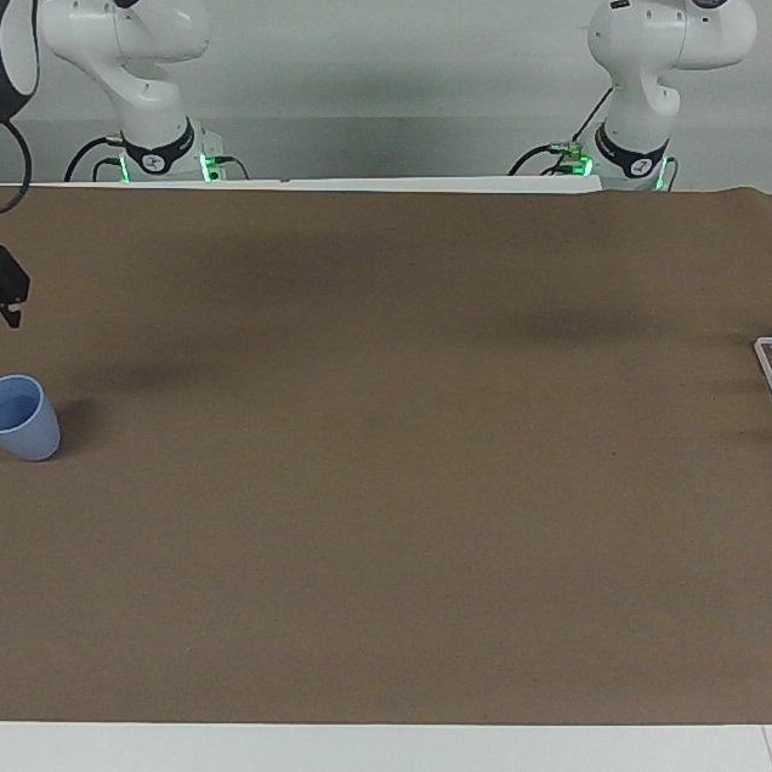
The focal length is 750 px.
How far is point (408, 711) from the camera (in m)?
0.79
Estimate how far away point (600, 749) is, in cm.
77.2
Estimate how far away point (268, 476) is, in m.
0.94
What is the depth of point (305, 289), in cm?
111.9
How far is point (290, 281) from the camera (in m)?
1.13
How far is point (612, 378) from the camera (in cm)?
104.2
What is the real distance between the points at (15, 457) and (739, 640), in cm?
88.9
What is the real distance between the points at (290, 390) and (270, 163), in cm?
112.9
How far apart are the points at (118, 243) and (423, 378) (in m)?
0.53
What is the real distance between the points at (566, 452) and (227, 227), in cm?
62.5
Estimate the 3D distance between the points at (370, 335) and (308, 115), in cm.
97.9
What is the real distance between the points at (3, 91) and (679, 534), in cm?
84.9
